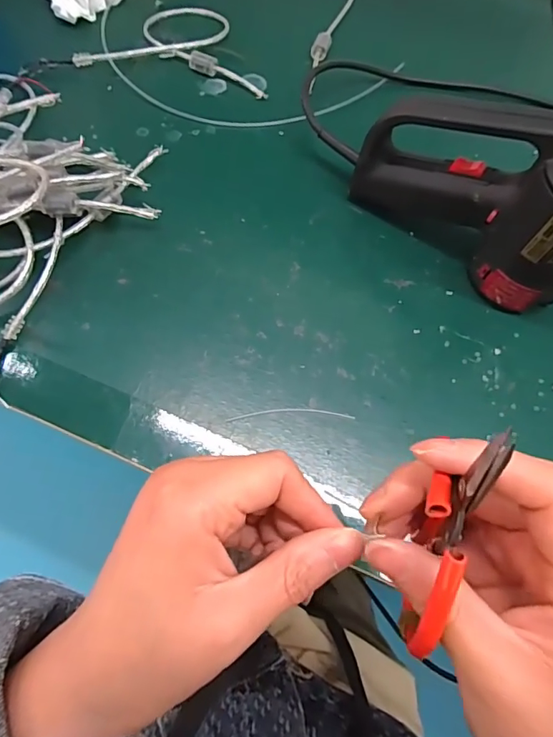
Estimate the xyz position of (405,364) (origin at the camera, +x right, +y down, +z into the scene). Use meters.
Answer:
(0.092, -0.003, 0.341)

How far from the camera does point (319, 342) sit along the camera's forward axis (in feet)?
1.120

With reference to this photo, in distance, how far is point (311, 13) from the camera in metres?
0.476

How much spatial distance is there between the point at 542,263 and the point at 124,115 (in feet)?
1.200

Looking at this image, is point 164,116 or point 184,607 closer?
point 184,607

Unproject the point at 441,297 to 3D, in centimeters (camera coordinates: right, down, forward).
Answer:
(12.6, -5.5, 36.3)

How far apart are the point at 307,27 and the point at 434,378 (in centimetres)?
39.3

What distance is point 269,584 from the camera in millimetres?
162

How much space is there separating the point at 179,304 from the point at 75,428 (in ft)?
0.372

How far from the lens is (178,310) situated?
13.48 inches

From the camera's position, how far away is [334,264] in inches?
14.49

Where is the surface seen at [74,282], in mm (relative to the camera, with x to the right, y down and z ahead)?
(-154, -66, 343)

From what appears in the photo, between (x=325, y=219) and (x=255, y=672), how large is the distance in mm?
355

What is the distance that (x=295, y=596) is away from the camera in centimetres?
16.3

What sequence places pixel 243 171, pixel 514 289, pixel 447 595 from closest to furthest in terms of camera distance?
1. pixel 447 595
2. pixel 514 289
3. pixel 243 171

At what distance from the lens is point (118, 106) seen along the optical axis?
412mm

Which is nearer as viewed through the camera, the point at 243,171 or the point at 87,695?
the point at 87,695

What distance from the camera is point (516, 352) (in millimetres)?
351

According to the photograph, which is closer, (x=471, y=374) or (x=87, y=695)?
(x=87, y=695)

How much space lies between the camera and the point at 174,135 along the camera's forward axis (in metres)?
0.405

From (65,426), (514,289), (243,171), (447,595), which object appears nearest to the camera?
(447,595)

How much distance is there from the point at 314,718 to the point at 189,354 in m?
0.277

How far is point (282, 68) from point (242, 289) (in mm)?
253
